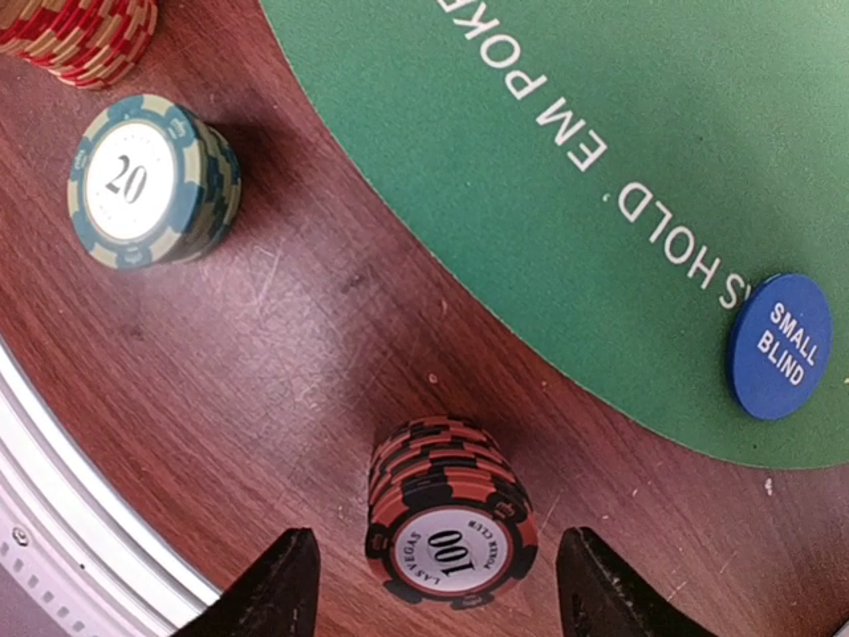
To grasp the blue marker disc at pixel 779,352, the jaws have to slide right.
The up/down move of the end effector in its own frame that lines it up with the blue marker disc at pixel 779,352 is three centimetres up.
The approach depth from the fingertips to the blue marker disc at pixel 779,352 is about four centimetres.
